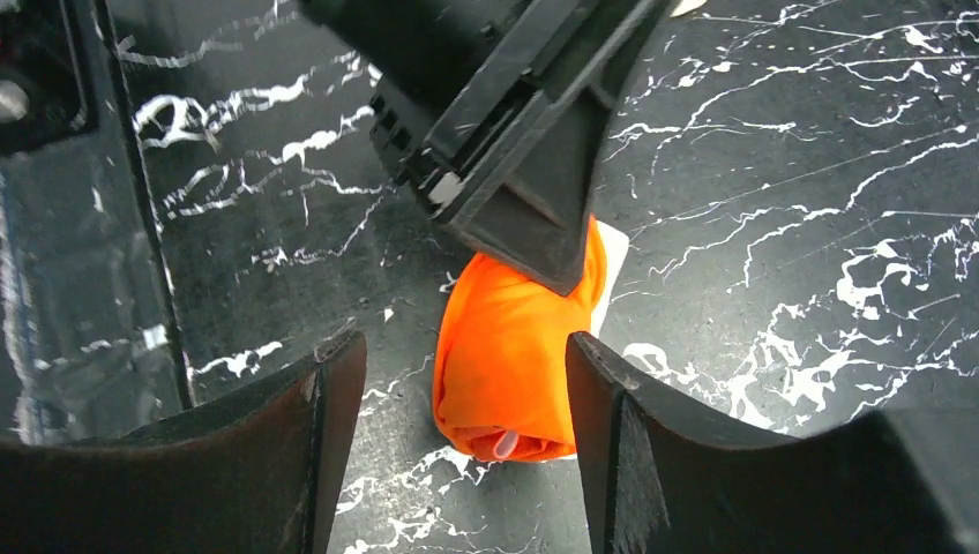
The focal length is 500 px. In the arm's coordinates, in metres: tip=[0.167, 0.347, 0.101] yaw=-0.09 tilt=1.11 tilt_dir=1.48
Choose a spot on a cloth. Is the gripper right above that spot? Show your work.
Cloth: pixel (501, 406)
Spot straight below the gripper: (468, 354)
Gap right in the image ≈ 0.012 m
Gap up in the image ≈ -0.019 m
Image right, in the arm's axes = (cos(yaw), sin(yaw)) = (cos(-0.09), sin(-0.09)) = (0.996, -0.090)
Image up, in the arm's axes = (-sin(yaw), cos(yaw)) = (0.090, 0.996)
Move = gap right × image right + gap up × image up = 0.012 × (0.996, -0.090) + (-0.019) × (0.090, 0.996) = (0.010, -0.020) m
Goal = tip + move = (0.167, 0.347) + (0.010, -0.020) = (0.177, 0.327) m
Length of the move = √(0.010² + (-0.020)²) = 0.022 m
Lined up (within 0.02 m)? 0.022 ≥ 0.02, so no
